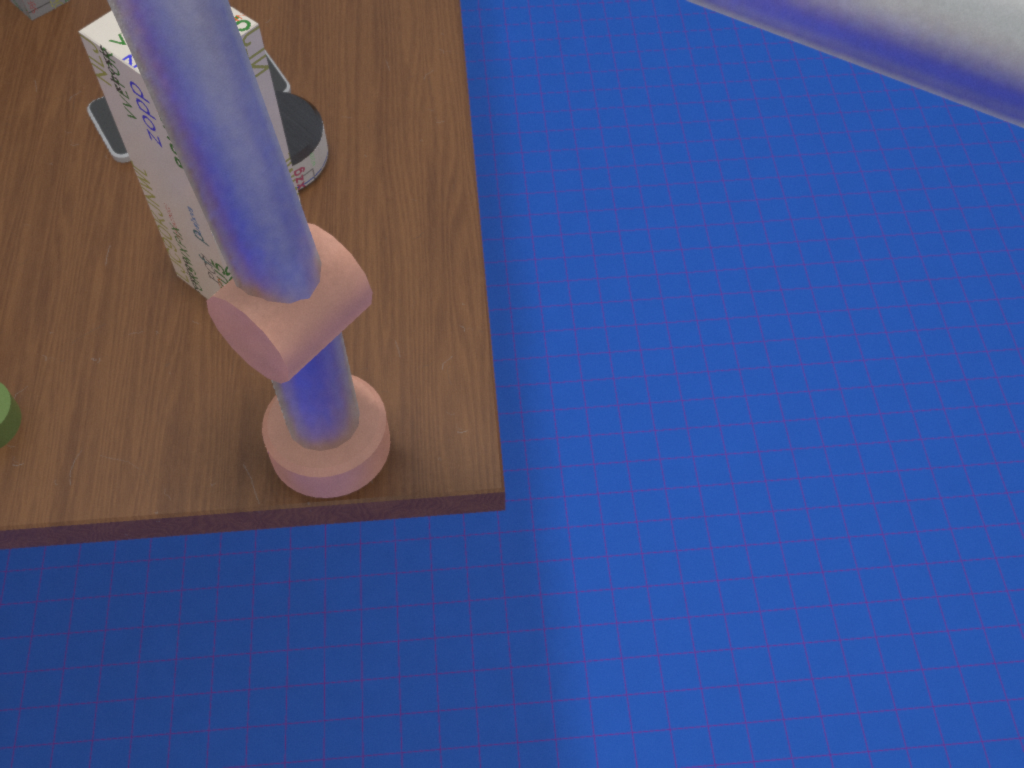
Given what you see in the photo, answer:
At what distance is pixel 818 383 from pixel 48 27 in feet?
3.435

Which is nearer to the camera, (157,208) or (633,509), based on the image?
(157,208)

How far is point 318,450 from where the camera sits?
0.678 meters

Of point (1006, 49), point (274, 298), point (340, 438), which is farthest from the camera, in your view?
point (340, 438)

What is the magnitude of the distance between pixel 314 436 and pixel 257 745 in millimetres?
733

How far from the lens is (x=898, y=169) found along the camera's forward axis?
1.750 metres

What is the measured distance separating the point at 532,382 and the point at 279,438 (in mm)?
869

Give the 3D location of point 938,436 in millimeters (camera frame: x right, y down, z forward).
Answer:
(567, 70, 1487)

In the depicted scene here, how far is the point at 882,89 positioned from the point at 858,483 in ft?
2.469

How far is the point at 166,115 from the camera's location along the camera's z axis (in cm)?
47.3

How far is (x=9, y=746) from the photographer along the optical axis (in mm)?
1268

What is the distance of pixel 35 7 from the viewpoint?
94.2 centimetres

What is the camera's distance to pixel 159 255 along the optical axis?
80.7 centimetres

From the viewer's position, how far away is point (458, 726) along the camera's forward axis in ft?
4.197

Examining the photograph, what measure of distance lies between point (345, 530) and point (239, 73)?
1.003m

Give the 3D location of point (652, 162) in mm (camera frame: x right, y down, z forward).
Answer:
(221, -349, 1760)

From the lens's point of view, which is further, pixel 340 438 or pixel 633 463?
pixel 633 463

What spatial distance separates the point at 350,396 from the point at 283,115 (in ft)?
0.931

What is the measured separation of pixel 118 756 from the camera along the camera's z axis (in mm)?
1262

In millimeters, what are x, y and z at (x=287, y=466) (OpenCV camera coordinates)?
(-136, 50, 676)

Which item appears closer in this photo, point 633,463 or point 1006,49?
point 1006,49

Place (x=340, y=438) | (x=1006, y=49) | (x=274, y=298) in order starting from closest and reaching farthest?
(x=1006, y=49), (x=274, y=298), (x=340, y=438)

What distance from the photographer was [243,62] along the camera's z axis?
18.47 inches
